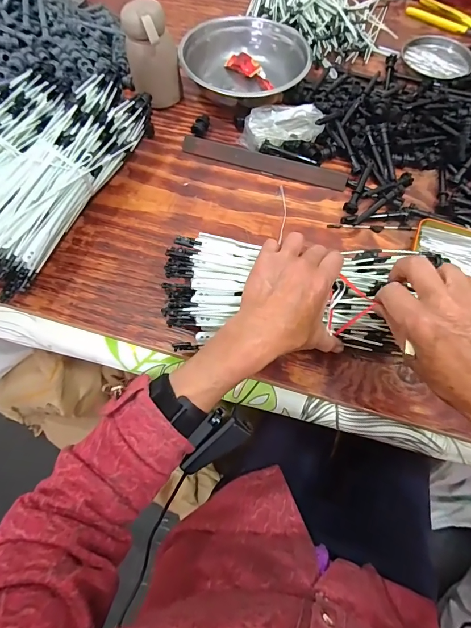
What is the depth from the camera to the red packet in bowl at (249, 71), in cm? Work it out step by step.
Edges: (226, 60), (273, 88)
Physical span across the line of sight ≈ 10.0 cm
Span in pixels = √((273 − 226)² + (88 − 60)²) = 55 px
Focal length ≈ 370 px
Depth = focal length × physical span / span in pixels = 370 × 10.0 / 55 = 67.3 cm
